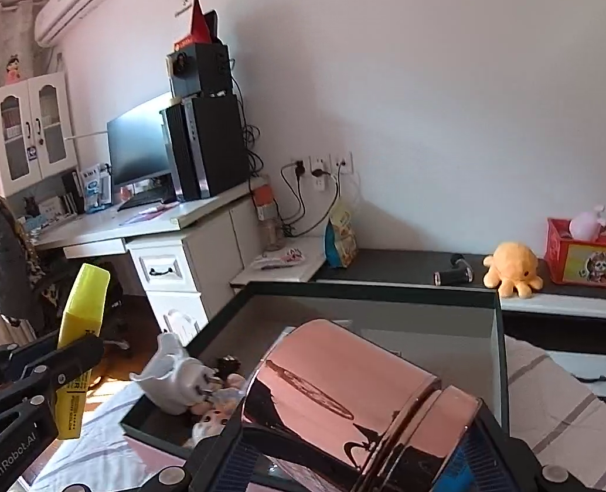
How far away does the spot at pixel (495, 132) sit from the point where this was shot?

~107.1 cm

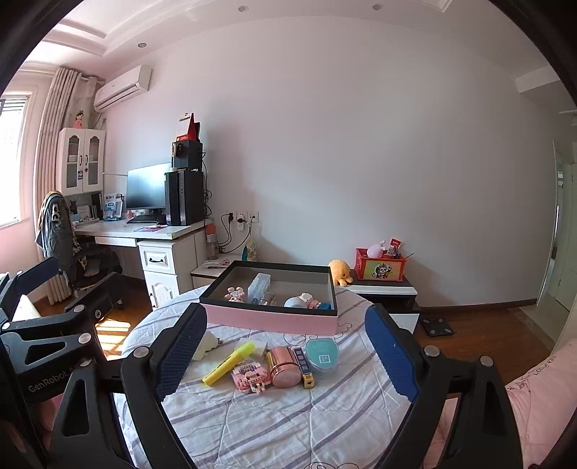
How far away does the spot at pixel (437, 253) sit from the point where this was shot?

~147.2 cm

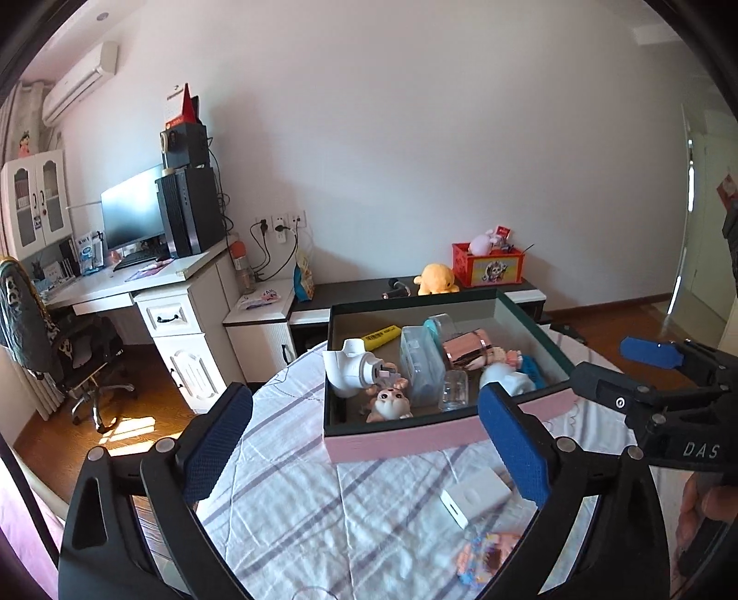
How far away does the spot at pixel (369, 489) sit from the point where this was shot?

~21.9 cm

